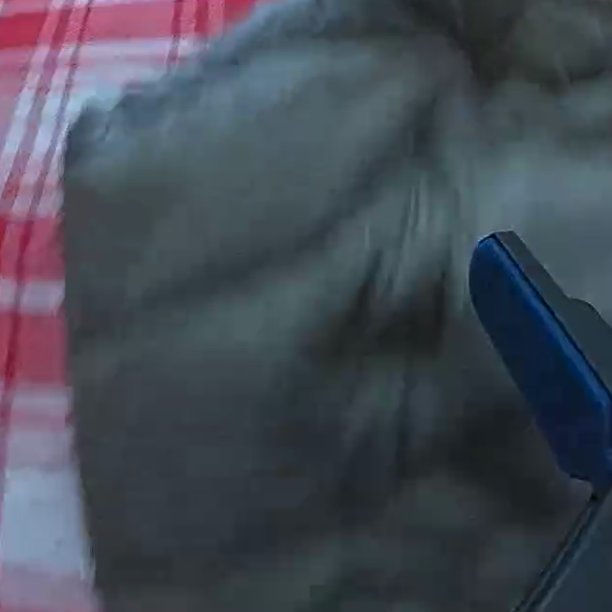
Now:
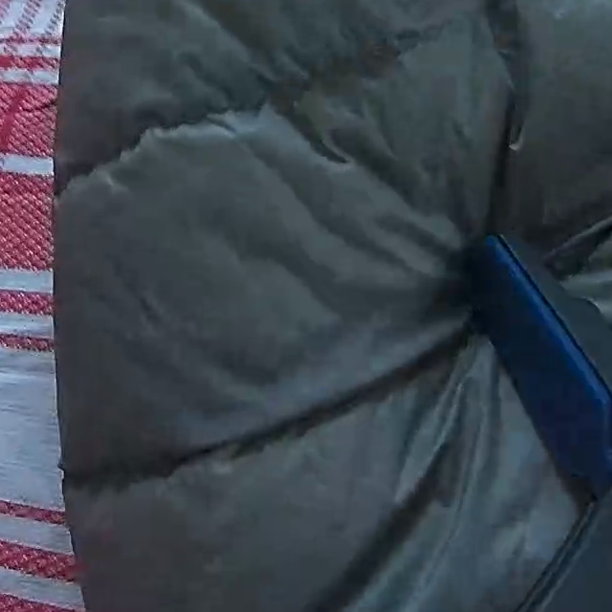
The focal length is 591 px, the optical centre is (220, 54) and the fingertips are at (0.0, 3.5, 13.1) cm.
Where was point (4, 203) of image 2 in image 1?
[27, 337]
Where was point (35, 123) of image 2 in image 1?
[46, 259]
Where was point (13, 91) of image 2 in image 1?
[23, 228]
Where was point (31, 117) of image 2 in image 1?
[41, 252]
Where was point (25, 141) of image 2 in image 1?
[39, 268]
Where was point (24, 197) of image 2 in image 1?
[43, 332]
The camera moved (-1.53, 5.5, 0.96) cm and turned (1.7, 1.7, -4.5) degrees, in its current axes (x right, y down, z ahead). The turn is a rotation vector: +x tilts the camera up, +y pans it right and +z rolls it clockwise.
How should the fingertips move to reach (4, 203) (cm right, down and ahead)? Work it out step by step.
In image 1: (27, 337)
Lens distortion: too large to triangulate
Depth by eye ≈ 17.0 cm
Right of the camera ≈ -6.7 cm
Down from the camera ≈ 4.6 cm
Offset = (right, down, depth) − fingertips = (-6.7, 4.6, 17.0) − (0.0, 3.5, 13.1) = (-6.7, 1.1, 3.9) cm
Between the fingers? no
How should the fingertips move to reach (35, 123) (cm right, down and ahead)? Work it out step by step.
In image 1: (46, 259)
Lens distortion: too large to triangulate
Depth by eye ≈ 19.4 cm
Right of the camera ≈ -6.3 cm
Down from the camera ≈ 2.4 cm
Offset = (right, down, depth) − fingertips = (-6.3, 2.4, 19.4) − (0.0, 3.5, 13.1) = (-6.3, -1.1, 6.3) cm
Between the fingers? no
